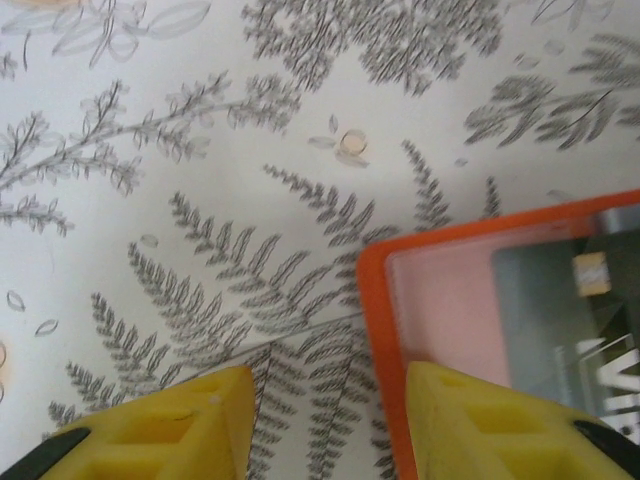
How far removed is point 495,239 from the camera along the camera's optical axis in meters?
0.109

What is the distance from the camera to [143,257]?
11.6 centimetres

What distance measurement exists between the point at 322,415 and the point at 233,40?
4.63 inches

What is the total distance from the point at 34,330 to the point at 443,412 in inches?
4.55

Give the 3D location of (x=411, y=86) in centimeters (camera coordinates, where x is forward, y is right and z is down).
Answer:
(12.2, 2.8, -4.8)

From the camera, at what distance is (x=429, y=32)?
0.123 metres

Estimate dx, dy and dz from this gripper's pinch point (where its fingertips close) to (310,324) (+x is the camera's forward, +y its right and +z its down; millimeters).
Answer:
(21, -6, -10)

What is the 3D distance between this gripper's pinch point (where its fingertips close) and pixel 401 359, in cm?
2.5

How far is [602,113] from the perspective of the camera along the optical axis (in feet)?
0.400

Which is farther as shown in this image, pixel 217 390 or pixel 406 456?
pixel 406 456

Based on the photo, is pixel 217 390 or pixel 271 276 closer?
pixel 217 390

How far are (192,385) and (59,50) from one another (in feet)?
0.371

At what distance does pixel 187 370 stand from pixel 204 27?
10.6cm

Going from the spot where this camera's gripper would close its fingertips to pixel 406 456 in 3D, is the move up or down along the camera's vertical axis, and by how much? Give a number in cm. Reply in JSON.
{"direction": "down", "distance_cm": 2.7}

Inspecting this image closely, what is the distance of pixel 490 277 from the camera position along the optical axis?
0.108 m

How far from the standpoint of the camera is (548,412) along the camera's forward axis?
66mm

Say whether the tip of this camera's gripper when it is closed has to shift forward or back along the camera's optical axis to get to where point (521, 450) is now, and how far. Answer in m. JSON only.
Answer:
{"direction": "back", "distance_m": 0.037}

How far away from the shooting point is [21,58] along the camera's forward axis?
0.120 meters

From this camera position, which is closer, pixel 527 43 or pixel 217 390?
pixel 217 390

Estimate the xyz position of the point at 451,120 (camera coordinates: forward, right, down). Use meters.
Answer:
(0.121, 0.040, -0.037)

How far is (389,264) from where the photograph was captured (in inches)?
4.31

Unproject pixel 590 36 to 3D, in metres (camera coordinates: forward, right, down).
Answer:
(0.124, 0.086, -0.066)

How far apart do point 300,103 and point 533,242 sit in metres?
0.080

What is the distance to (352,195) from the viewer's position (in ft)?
0.388

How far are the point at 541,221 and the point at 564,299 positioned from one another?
22 millimetres
